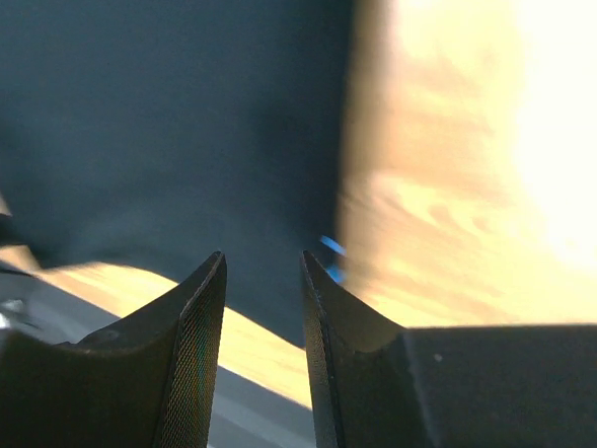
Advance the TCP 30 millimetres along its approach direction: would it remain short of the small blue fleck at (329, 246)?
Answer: Yes.
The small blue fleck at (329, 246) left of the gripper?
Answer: No.
